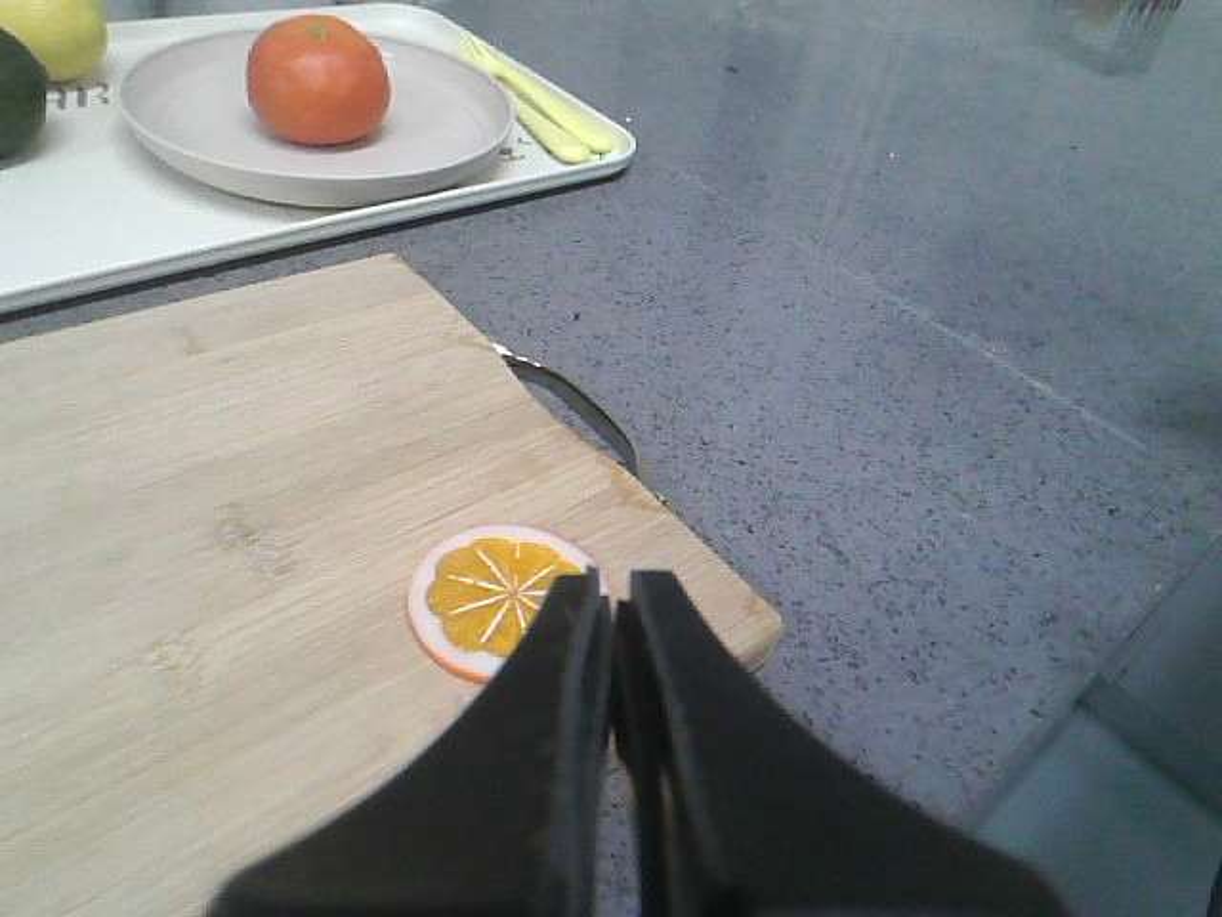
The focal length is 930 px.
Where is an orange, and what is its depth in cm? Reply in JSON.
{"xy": [316, 75], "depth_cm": 46.4}
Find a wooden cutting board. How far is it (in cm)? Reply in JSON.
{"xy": [235, 469], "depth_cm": 30.1}
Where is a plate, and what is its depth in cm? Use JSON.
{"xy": [443, 132], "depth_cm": 54.6}
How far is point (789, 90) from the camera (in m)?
0.70
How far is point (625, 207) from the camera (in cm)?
51.5
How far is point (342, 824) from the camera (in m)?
0.07
